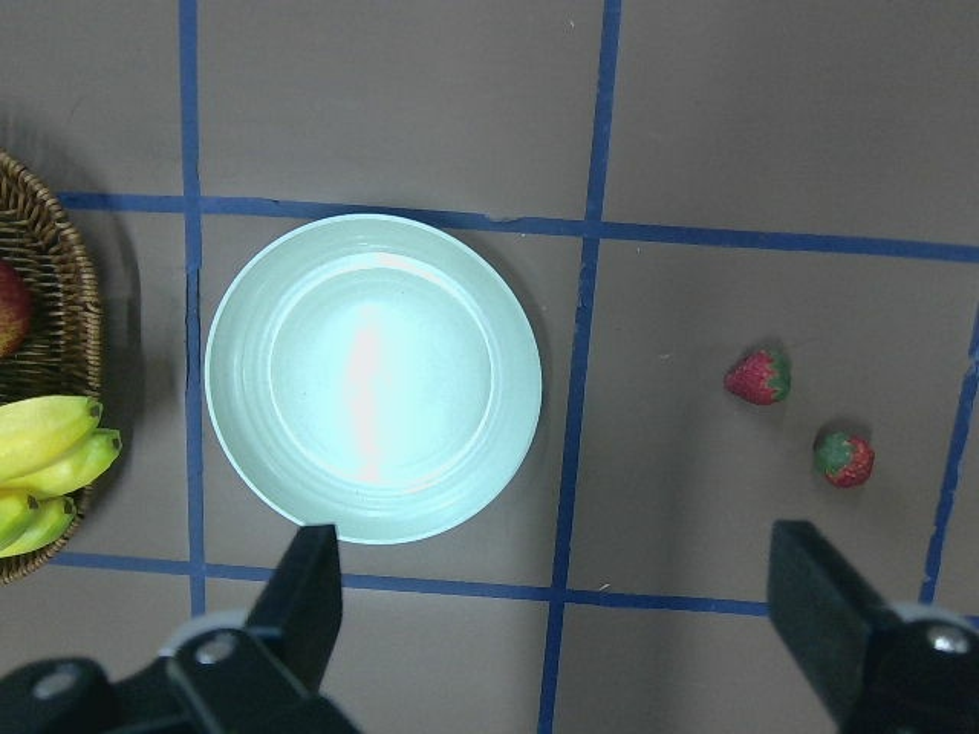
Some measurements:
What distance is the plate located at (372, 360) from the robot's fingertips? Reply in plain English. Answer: 294 mm in a straight line.
